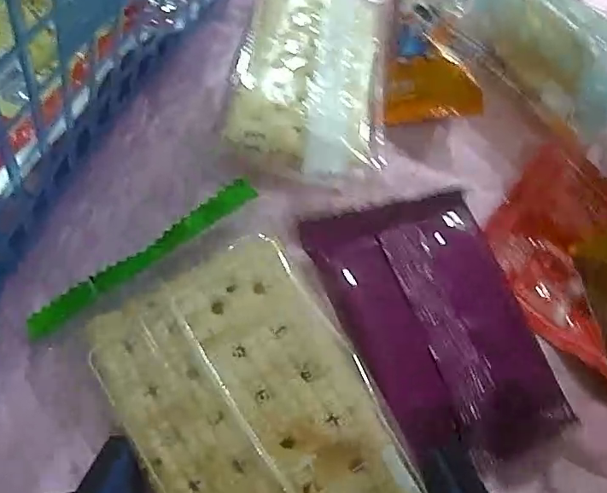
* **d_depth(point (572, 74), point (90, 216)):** 2.4 centimeters
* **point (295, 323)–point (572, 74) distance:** 12.1 centimeters
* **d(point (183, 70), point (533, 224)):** 11.4 centimeters
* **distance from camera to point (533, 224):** 14.4 centimeters
